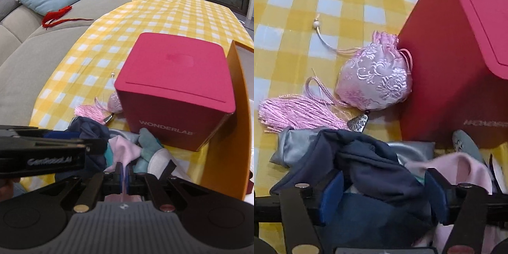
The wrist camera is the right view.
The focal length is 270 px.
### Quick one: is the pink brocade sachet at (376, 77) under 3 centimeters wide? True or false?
False

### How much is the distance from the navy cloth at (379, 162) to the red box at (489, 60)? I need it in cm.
8.6 centimeters

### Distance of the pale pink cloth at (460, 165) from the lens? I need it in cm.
15.8 centimeters

